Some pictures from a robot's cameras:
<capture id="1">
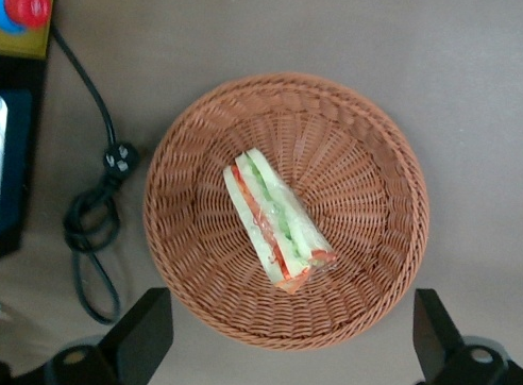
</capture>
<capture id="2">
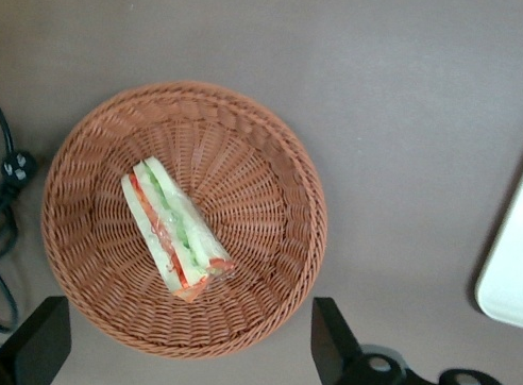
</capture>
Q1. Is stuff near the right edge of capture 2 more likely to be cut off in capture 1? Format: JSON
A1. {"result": "yes"}

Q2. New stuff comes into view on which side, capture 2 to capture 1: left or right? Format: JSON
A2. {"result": "left"}

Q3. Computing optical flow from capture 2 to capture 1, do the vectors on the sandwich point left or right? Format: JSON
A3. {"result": "right"}

